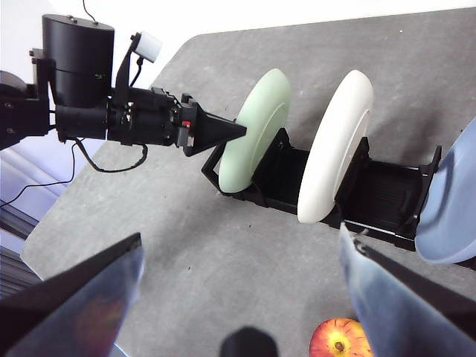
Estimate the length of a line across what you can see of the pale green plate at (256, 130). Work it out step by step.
Real span ≈ 18.1 cm
Edge pixels: (221, 189), (285, 76)
Apparent span = √((285 - 221)² + (189 - 76)²) = 130 px
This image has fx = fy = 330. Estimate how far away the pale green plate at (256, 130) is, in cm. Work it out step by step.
Depth = focal length · real span / apparent span = 330 · 18.1 / 130 = 45.9 cm
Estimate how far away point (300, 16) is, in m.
0.817
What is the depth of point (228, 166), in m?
0.436
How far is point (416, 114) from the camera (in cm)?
52.8
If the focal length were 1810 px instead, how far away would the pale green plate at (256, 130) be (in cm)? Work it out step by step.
Depth = focal length · real span / apparent span = 1810 · 18.1 / 130 = 252.0 cm
